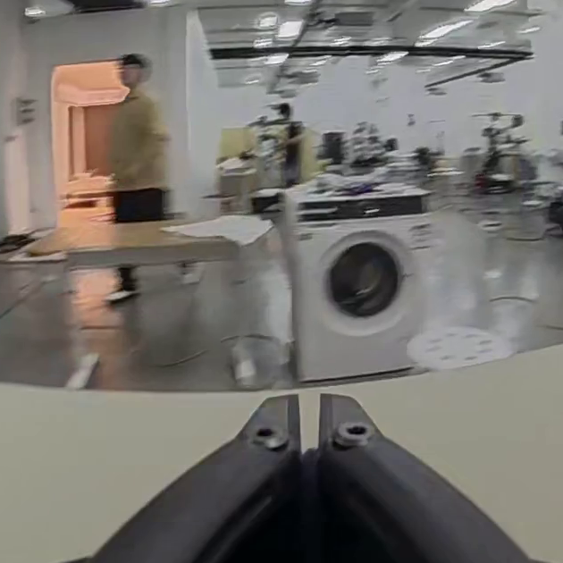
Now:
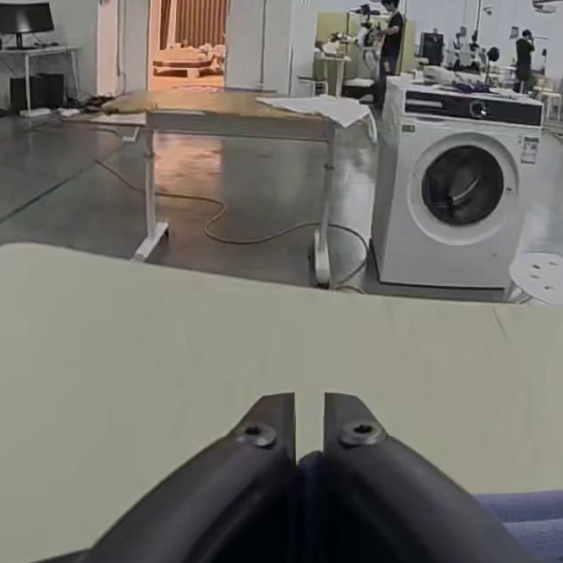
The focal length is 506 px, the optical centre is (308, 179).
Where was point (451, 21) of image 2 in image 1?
[349, 119]
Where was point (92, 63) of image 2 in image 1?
[3, 201]
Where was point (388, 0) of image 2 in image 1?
[283, 109]
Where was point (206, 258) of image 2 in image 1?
[137, 382]
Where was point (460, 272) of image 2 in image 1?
[372, 359]
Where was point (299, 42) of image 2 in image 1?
[202, 161]
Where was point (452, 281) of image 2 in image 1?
[372, 369]
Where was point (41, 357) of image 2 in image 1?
[7, 473]
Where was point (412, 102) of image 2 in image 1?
[305, 212]
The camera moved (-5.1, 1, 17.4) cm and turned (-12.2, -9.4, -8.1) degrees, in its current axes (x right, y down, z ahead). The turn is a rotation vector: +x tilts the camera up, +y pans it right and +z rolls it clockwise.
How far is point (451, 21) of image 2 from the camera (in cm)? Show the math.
Same point in image 1: (349, 119)
Lens distortion: too large to triangulate
Estimated depth: about 737.8 cm
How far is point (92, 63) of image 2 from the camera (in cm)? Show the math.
Same point in image 1: (3, 201)
Lens distortion: too large to triangulate
Estimated depth: about 597.4 cm
